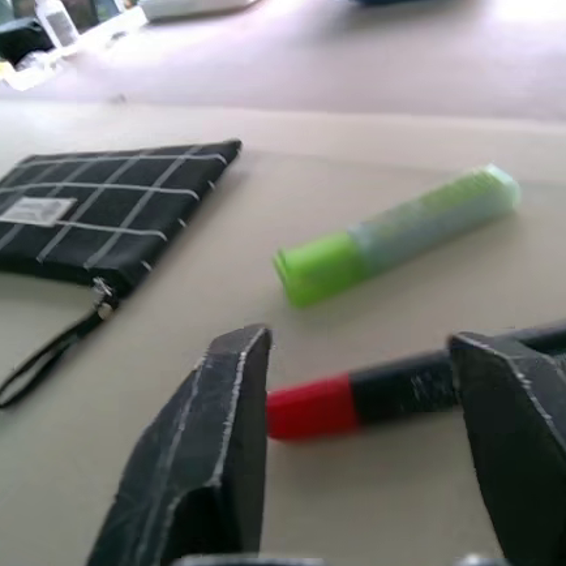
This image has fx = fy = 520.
From the camera, how far is the highlighter?
[a] 21.0 centimetres
[b] 58.4 centimetres
[c] 35.0 centimetres
[d] 97.4 centimetres

a

Tell me the actual length of the highlighter.
[a] 17.4 centimetres
[b] 10.7 centimetres

b

I need the width of the highlighter.
[a] 1.3 centimetres
[b] 2.3 centimetres
[c] 4.1 centimetres

b

Where along the depth axis is the marker, counting from the camera?
[a] 16.2 centimetres
[b] 7.9 centimetres
[c] 3.9 centimetres
[d] 33.0 centimetres

a

